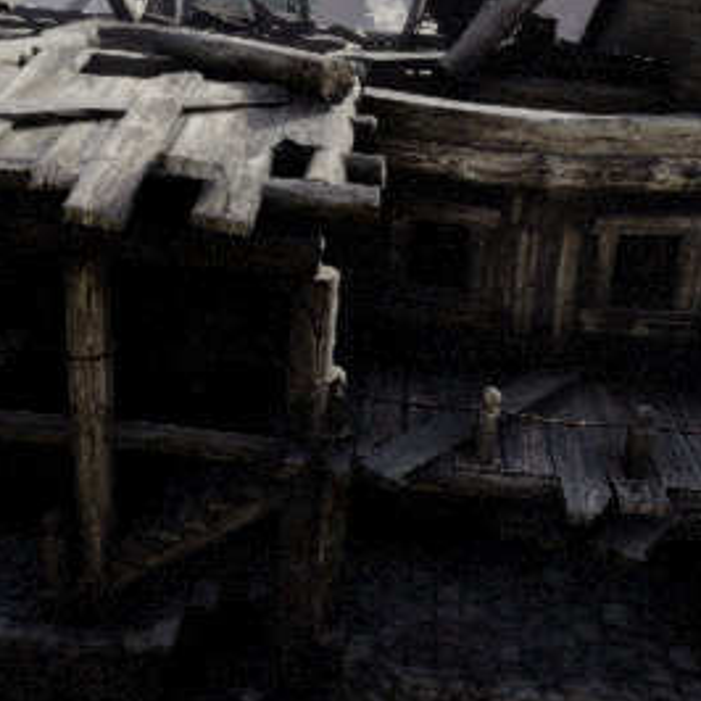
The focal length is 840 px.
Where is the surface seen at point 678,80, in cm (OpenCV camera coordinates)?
(424, -344, 1162)

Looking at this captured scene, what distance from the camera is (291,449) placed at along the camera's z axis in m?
8.58

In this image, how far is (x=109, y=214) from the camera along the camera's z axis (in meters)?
6.97

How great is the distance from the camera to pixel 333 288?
822 centimetres

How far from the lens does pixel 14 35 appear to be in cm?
1376

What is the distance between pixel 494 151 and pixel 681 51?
12.1 feet

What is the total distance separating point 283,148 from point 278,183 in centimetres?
86

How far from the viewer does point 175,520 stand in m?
8.94

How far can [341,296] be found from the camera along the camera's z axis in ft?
33.9

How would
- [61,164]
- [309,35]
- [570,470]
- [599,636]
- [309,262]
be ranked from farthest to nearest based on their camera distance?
1. [309,35]
2. [599,636]
3. [570,470]
4. [309,262]
5. [61,164]

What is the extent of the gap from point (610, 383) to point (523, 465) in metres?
2.47

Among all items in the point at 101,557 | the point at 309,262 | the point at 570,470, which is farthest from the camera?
the point at 101,557

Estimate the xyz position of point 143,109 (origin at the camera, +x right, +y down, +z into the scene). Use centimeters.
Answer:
(-207, -234, 855)

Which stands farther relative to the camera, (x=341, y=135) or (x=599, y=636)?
(x=599, y=636)

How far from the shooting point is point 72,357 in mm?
8385

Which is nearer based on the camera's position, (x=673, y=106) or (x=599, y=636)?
(x=599, y=636)

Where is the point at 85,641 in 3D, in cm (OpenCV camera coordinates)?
(-301, 332, 913)

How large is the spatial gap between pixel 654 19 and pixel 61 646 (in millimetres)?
11907

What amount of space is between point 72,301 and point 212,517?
2.72 meters

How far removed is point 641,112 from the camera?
11961 mm

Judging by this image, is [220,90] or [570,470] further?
[220,90]

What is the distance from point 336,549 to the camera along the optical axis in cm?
912

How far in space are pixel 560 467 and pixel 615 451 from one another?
2.56 ft
